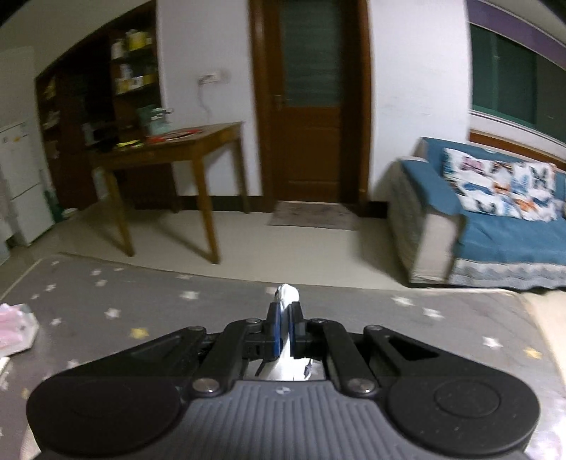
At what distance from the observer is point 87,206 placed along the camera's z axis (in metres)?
2.857

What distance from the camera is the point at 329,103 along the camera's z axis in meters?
1.894

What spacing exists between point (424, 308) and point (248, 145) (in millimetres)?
1945

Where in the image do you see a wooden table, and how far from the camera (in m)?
(170, 152), 1.276 m

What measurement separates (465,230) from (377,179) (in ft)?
3.289

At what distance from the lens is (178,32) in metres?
1.500

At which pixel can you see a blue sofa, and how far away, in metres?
(495, 226), 1.169 metres

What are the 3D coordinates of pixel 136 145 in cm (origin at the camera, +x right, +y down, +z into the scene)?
(-93.2, -62.9, 137.9)

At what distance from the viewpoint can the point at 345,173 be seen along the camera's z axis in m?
2.174

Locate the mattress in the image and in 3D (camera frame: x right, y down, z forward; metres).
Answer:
(142,311), at (-0.231, 0.109, 0.371)

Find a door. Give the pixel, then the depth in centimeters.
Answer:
[311,106], 193.7 centimeters

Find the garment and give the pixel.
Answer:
(287, 294)

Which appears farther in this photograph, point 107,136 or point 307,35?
point 107,136

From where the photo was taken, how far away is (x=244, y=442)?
0.127ft

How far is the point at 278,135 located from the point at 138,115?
1.521 m

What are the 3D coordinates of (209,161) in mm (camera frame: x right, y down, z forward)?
(-643, -724, 2122)

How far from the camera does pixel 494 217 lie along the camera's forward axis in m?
1.266

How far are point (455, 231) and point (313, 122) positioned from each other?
145.6 centimetres

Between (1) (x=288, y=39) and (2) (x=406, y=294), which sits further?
(1) (x=288, y=39)

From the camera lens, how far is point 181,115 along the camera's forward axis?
1936mm

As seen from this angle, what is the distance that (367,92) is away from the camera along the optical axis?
5.139ft
